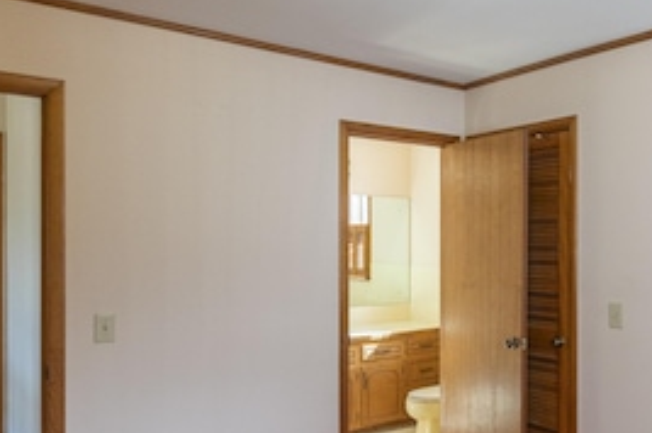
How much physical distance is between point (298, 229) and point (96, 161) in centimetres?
92

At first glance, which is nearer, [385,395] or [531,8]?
[531,8]

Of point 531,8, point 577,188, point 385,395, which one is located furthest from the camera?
point 385,395

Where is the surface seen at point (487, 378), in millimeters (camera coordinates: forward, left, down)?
(3464, -901, 898)

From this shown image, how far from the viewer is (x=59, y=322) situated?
2933 mm

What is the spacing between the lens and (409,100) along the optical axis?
12.3 ft

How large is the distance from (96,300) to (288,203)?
93 cm

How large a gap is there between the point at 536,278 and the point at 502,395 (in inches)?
25.9

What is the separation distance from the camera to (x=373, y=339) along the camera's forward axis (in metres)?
4.82

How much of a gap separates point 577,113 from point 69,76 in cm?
225

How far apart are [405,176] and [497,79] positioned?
216 centimetres

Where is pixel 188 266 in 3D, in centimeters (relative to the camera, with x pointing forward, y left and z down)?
(315, 56, 23)

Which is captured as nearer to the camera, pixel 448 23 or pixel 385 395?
pixel 448 23

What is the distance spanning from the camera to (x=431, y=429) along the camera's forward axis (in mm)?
4416

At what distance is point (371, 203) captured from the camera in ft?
18.4

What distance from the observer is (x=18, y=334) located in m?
3.84

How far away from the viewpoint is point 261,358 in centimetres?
330

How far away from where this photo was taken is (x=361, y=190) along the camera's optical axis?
559 cm

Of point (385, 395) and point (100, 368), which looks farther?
point (385, 395)

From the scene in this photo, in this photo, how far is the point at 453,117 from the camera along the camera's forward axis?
154 inches

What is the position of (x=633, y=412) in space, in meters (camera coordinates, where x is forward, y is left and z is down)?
(2.77, -1.44, 0.92)

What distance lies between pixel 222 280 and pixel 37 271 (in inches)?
30.3

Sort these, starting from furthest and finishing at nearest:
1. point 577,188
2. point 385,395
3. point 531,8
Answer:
point 385,395 > point 577,188 > point 531,8
